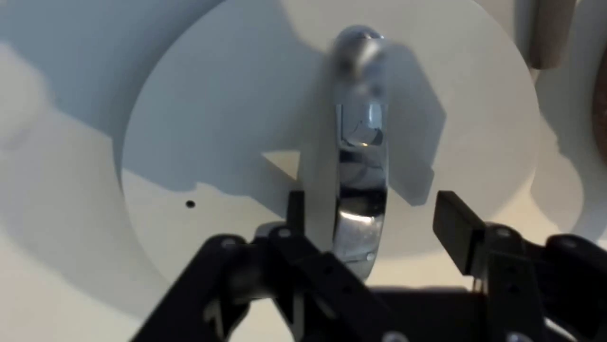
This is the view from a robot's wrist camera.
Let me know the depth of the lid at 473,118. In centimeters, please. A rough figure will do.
around 16 centimeters
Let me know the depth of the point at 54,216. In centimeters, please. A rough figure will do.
around 18 centimeters
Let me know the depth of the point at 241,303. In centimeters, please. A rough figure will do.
around 12 centimeters
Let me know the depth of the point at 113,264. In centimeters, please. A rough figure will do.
around 19 centimeters
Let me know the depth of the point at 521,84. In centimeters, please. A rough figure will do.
around 15 centimeters
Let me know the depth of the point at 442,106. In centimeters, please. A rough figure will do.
around 16 centimeters
